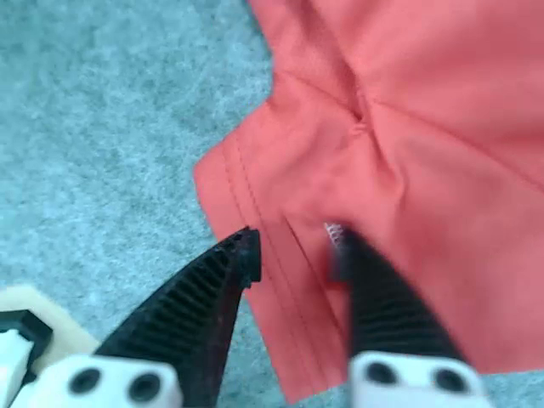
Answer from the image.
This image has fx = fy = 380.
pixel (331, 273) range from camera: 143 millimetres
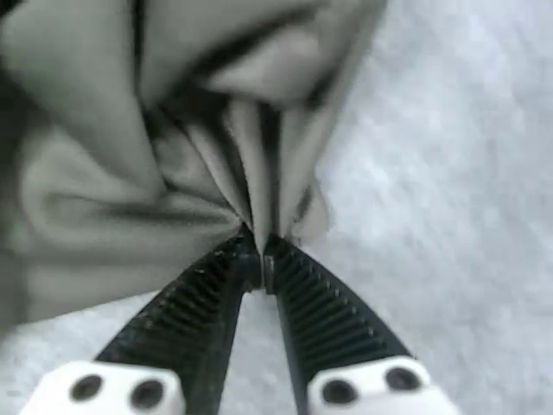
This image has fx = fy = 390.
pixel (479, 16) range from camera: 98 millimetres
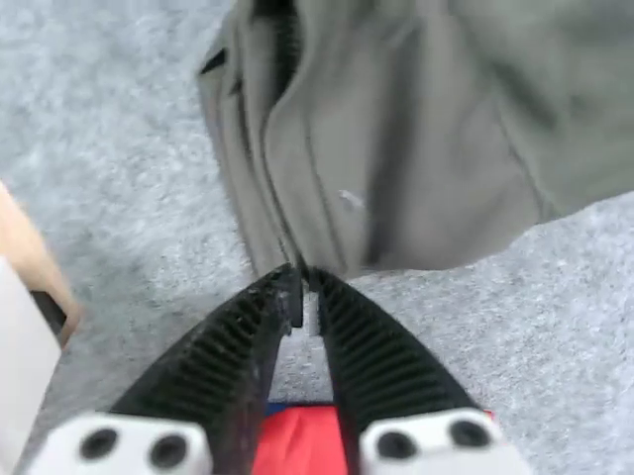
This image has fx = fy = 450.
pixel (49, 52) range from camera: 127 millimetres
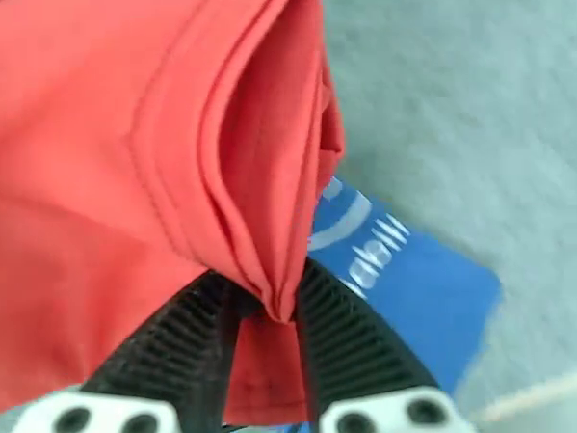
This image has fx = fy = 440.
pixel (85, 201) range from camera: 165 millimetres
